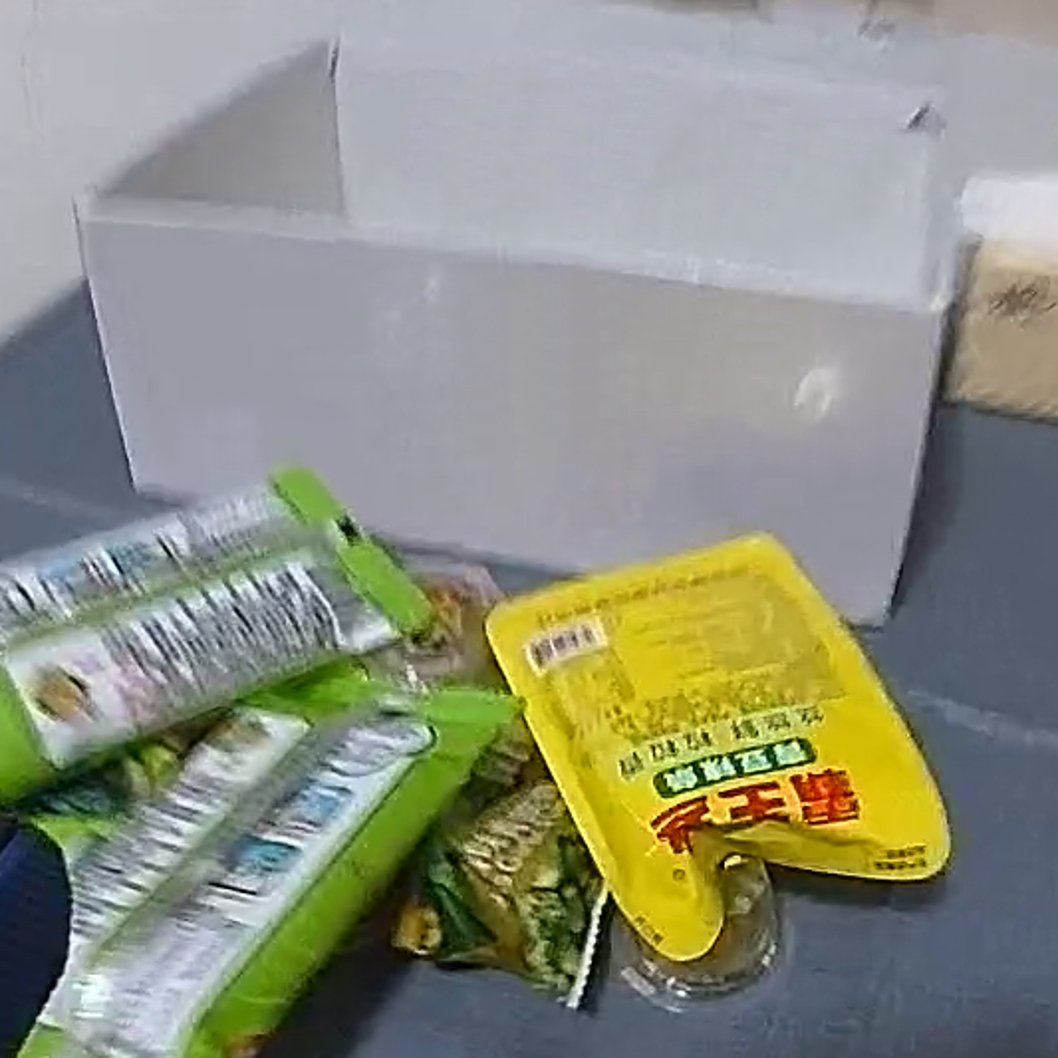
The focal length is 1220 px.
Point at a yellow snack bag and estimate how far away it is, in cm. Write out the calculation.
Location: (705, 709)
Opposite edges: (571, 807), (867, 667)
Apparent size = sqrt((867 - 571)**2 + (807 - 667)**2) = 327 px
Physical size ~ 8.2 cm
Depth = focal length * physical size / apparent size = 1220 * 8.2 / 327 = 30.6 cm
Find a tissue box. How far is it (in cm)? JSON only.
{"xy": [1047, 342], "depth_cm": 47.5}
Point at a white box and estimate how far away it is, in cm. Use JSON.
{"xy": [572, 314], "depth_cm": 35.4}
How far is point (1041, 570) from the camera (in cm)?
41.7
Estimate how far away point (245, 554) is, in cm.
34.4
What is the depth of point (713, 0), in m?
0.595
